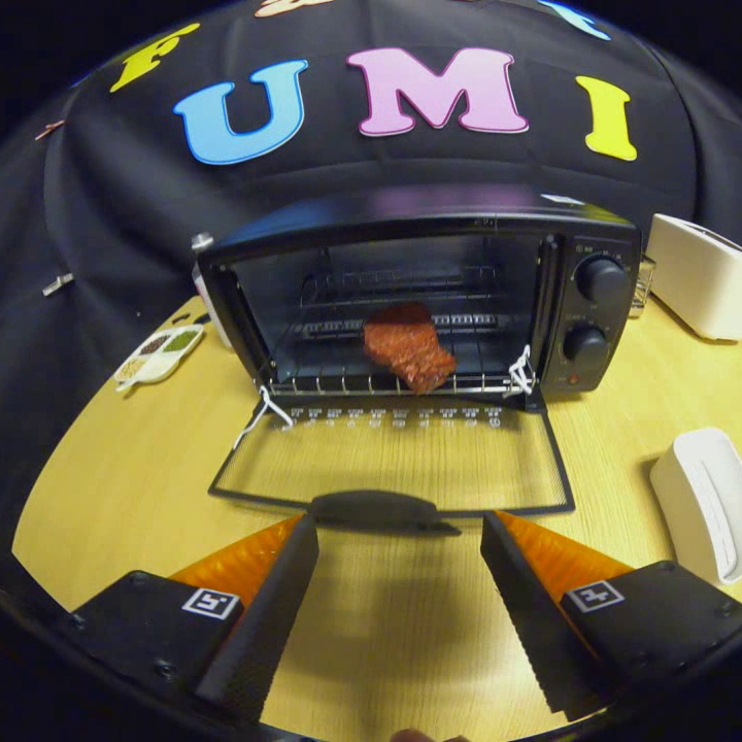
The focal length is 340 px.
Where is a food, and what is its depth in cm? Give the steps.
Location: (408, 347)
Edge pixels: (380, 365), (437, 334)
Span in the image = sqrt((437 - 380)^2 + (365 - 334)^2) = 65 px
Real span ≈ 5.2 cm
Depth = focal length * real span / span in the image = 340 * 5.2 / 65 = 27.2 cm
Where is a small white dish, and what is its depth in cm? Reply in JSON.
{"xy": [160, 356], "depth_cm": 44.5}
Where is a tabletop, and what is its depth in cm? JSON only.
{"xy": [384, 618], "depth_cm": 16.7}
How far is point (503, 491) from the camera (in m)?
0.235
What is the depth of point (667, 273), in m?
0.379
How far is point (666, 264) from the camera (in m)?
0.376
